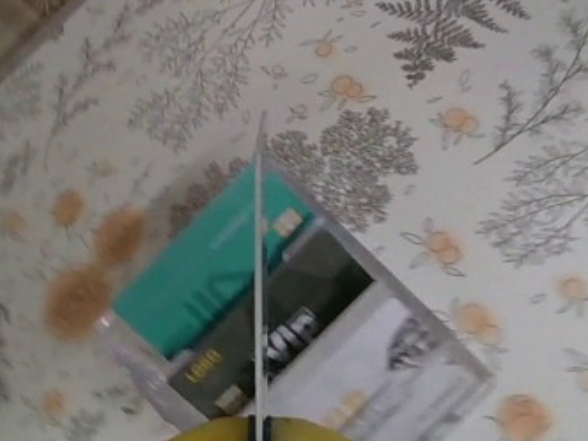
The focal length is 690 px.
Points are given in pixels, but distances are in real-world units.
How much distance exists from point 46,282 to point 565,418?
260 mm

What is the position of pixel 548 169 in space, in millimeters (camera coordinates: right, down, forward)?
(112, -23, 314)

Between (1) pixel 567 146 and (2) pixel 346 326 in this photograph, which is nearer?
(2) pixel 346 326

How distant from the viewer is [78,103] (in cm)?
40.0

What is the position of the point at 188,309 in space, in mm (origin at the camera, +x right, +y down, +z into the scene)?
(-43, 36, 282)

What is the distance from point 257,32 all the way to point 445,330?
19.3 cm

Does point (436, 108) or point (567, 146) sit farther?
point (436, 108)

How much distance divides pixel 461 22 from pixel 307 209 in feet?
0.457

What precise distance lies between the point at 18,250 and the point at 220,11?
0.178m

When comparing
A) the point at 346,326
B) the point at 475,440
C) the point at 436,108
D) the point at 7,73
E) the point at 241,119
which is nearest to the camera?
the point at 346,326

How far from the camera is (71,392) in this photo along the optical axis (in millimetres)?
343

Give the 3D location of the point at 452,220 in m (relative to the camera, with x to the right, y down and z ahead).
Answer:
(0.071, 0.000, 0.319)

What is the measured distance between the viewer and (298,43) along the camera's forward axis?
37.1 centimetres

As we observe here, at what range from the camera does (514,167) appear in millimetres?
319

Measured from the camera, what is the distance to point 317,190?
0.341 m

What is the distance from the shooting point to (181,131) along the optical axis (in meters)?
0.373

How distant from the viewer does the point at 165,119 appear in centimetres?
37.9

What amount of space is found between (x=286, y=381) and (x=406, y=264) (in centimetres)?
8.7

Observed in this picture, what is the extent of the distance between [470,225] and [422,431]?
0.093 m

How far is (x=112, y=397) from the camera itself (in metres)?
0.336

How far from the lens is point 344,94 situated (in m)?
0.354

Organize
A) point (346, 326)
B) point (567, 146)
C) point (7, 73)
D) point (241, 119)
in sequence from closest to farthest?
point (346, 326) < point (567, 146) < point (241, 119) < point (7, 73)

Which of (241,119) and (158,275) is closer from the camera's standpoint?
(158,275)
